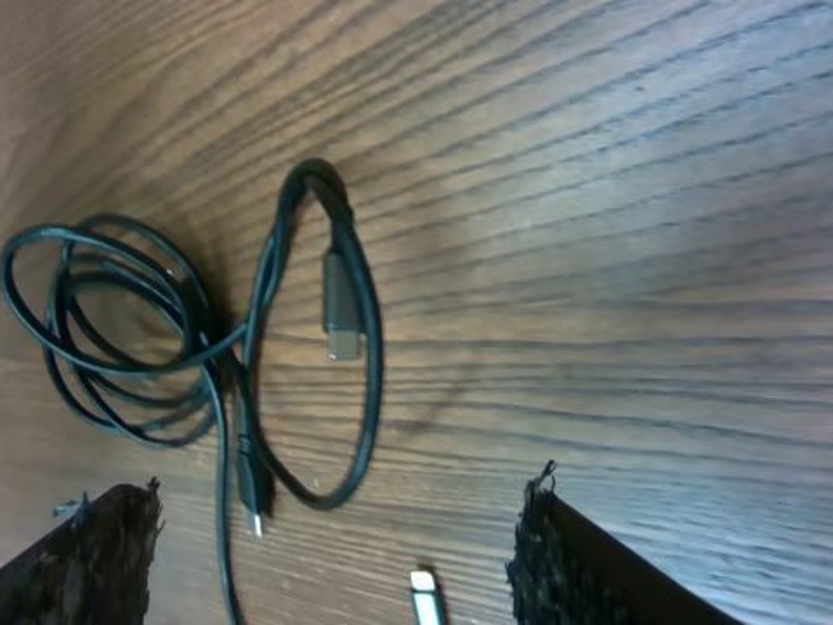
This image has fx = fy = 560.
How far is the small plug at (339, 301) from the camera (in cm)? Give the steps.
True size ≈ 3.0 cm
Opposite edges: (334, 243), (345, 357)
Apparent size = √((345 - 334)² + (357 - 243)²) = 115 px
Depth = focal length · true size / apparent size = 560 · 3.0 / 115 = 14.6 cm
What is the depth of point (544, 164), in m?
0.165
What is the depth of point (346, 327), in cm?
14.4
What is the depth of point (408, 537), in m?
0.217
